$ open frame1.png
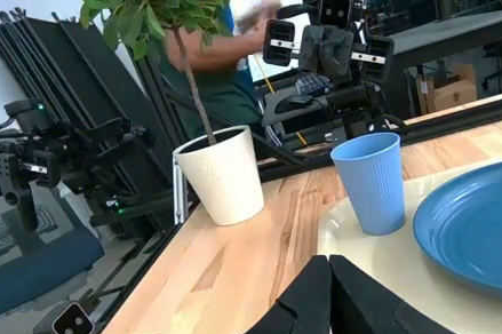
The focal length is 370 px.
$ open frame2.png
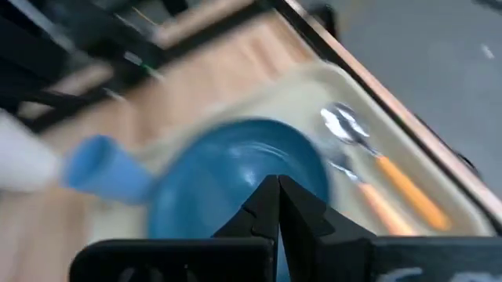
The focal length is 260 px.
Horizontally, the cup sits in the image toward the left.
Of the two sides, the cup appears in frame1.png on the right.
